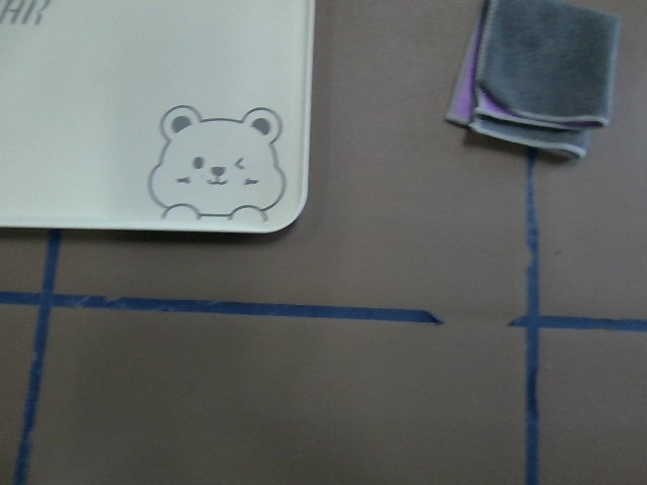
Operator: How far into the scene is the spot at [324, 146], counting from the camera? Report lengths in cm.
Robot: 40.2 centimeters
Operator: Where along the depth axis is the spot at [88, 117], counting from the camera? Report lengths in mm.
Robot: 400 millimeters
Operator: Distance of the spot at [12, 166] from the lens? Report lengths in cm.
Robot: 39.2 centimeters
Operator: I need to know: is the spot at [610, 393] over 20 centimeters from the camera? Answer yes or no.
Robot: Yes
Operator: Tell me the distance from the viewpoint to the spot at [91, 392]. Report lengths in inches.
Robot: 14.5 inches
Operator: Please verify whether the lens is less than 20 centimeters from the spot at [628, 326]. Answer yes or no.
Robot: No
